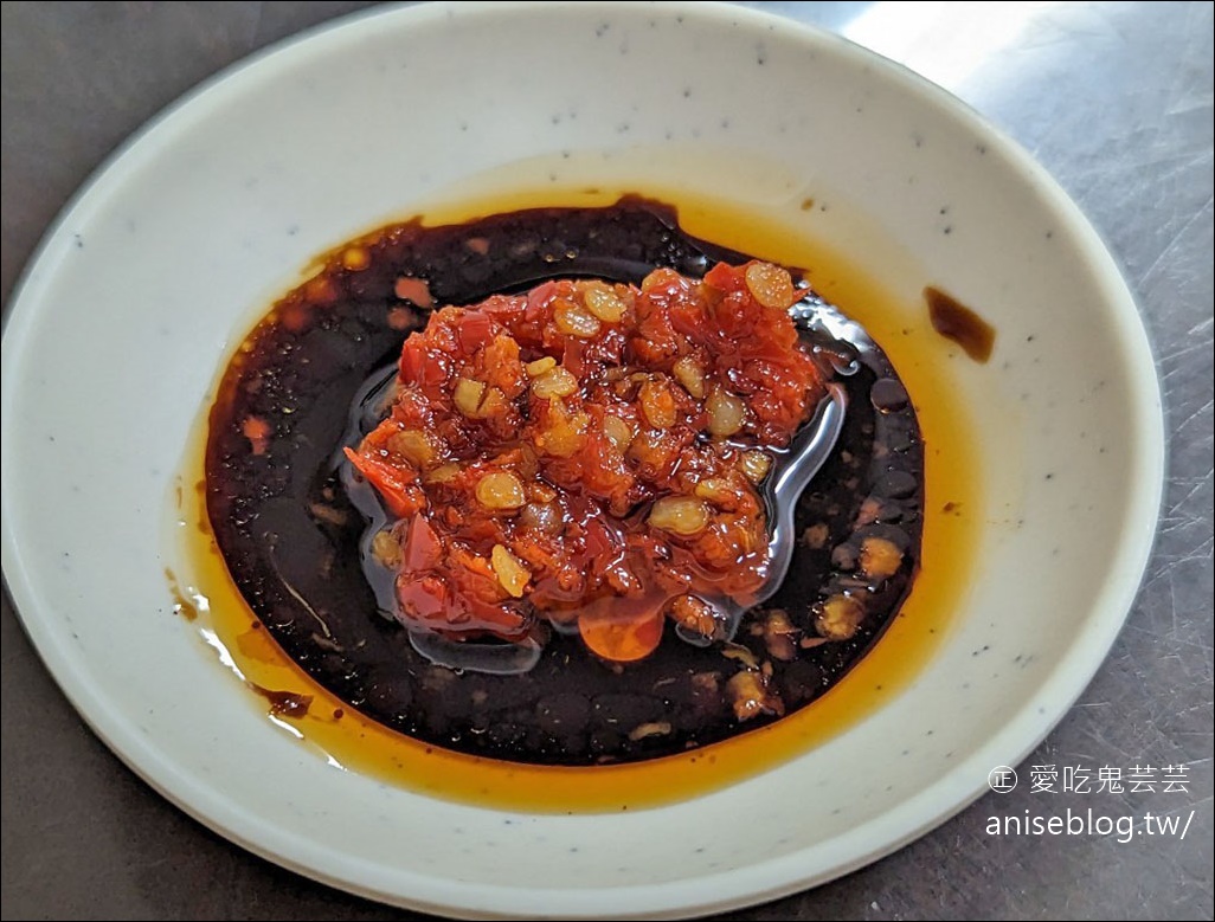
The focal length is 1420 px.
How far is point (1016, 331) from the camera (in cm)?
12.4
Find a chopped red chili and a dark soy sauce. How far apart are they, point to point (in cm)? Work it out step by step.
Chopped red chili: at (591, 452), depth ≈ 11.5 cm
Dark soy sauce: at (570, 684), depth ≈ 11.5 cm
Difference across the image ≈ 1.9 cm
Depth difference = 11.5 - 11.5 = 0.0 cm
Total distance = sqrt(difference across the image^2 + depth difference^2) = sqrt(1.9^2 + 0.0^2) = 1.9 cm
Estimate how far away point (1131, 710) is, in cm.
11.8
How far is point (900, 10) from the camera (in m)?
0.15
